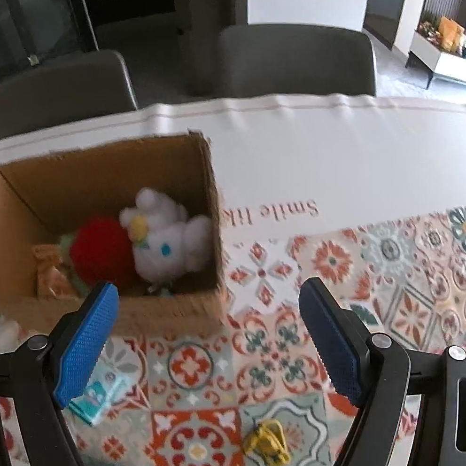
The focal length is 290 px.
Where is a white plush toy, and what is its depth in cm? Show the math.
Location: (173, 245)
Endpoints: (155, 191), (183, 274)
Apparent span = √((183 − 155)² + (274 − 191)²) = 88 px
Real span ≈ 8.4 cm
Distance = focal length × real span ÷ apparent span = 290 × 8.4 ÷ 88 = 27.7 cm
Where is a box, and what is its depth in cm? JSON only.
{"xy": [34, 201], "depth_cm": 30.1}
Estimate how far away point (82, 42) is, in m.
1.173
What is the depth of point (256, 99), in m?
0.512
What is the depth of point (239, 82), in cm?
53.4
